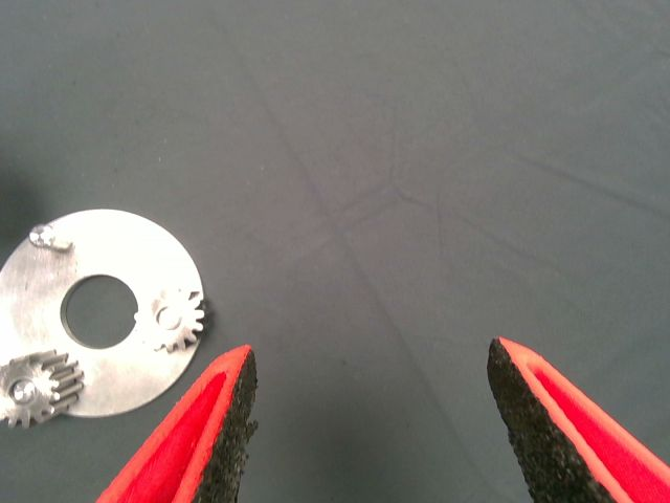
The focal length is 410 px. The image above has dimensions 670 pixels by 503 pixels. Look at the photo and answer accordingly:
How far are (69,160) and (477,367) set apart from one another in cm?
33.2

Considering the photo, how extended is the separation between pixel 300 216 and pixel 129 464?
0.242m

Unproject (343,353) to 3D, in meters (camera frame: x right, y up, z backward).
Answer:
(0.005, -0.068, -0.293)

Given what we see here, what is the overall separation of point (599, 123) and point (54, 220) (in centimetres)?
42.5

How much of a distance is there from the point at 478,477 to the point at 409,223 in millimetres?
196

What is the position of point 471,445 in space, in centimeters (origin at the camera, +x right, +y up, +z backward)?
(10.0, -13.9, -29.8)

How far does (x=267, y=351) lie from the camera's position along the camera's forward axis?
286mm

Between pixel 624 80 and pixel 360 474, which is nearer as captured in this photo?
pixel 360 474

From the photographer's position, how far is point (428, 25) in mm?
321

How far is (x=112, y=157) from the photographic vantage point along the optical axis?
285 mm

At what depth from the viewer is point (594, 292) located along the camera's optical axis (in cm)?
31.7

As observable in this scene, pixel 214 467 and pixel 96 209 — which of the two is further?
pixel 96 209

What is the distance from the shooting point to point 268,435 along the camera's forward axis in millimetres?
283

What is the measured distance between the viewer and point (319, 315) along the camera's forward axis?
0.293 m

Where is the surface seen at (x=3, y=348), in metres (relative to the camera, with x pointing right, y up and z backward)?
(-0.218, -0.058, -0.260)

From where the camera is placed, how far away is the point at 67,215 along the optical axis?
27.7 centimetres

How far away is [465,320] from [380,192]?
11.6 cm

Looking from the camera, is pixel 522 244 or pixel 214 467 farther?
pixel 522 244

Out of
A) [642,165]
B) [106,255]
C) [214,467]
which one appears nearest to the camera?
[214,467]

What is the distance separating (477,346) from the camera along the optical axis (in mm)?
304

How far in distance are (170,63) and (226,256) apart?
0.490ft

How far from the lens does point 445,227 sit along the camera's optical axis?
12.12 inches

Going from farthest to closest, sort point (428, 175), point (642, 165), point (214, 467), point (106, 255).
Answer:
1. point (642, 165)
2. point (428, 175)
3. point (106, 255)
4. point (214, 467)
